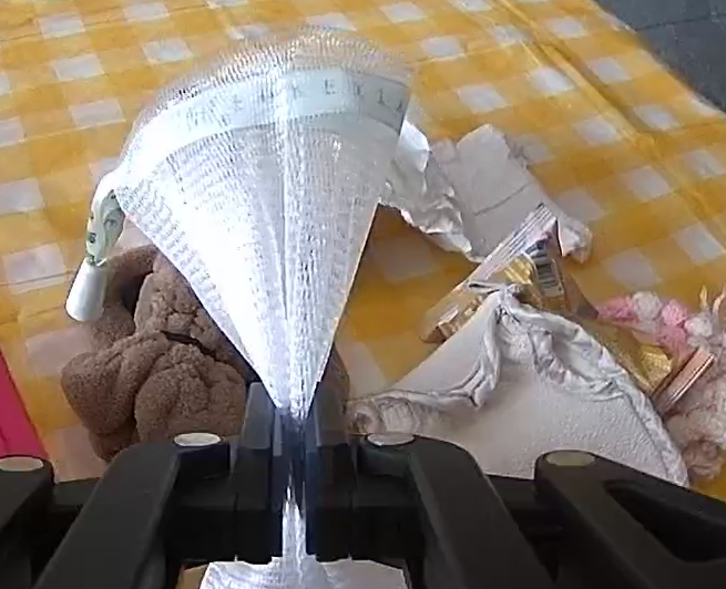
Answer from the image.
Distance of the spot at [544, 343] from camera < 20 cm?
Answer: no
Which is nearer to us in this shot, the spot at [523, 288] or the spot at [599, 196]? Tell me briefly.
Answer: Closer: the spot at [523, 288]
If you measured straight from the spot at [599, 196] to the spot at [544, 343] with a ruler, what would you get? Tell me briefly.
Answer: approx 18.2 cm
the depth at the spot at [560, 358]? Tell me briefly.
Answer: The depth is 35.1 cm.
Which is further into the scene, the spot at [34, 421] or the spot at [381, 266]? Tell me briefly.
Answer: The spot at [381, 266] sits farther back.
